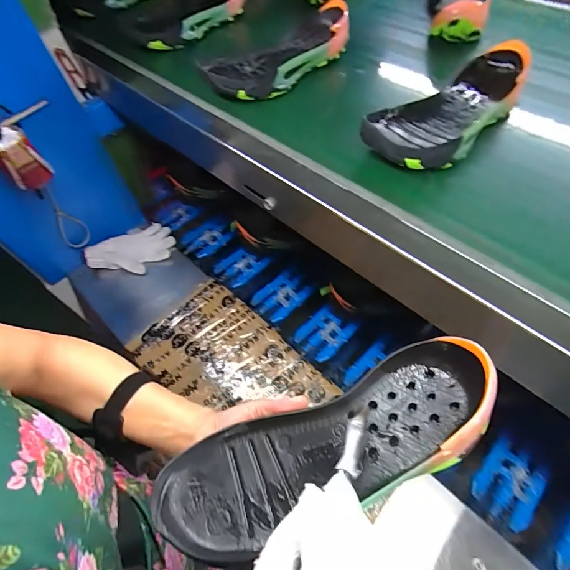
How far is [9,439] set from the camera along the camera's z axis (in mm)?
208

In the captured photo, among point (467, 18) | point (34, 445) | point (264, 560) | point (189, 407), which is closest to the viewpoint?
point (264, 560)

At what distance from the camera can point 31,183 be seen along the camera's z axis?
2.132 feet

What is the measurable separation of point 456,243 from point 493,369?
0.16 m

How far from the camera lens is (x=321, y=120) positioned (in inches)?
19.10

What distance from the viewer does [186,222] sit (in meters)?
0.99

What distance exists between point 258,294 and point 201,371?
22.6 centimetres

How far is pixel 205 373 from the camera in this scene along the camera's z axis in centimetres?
69.0

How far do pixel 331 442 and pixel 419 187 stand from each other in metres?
0.30

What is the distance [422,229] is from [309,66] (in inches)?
13.86

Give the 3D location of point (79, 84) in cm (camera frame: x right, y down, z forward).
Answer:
(-40.6, -39.5, 70.8)

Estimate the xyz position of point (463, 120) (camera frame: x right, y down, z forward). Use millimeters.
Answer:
(230, -210, 446)

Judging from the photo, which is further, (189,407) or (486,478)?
(486,478)

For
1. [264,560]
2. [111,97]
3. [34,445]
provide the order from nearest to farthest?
[264,560], [34,445], [111,97]

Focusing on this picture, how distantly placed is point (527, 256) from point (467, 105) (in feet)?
0.76

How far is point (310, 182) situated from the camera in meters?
0.42

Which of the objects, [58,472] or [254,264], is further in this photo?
[254,264]

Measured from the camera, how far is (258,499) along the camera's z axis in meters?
0.27

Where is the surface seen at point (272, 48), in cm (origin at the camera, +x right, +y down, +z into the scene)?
(-2.0, -38.4, 57.7)

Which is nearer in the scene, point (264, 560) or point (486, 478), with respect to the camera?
point (264, 560)

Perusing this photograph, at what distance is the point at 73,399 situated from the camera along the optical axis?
1.204ft

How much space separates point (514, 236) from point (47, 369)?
1.677 ft

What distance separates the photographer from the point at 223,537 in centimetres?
25.7
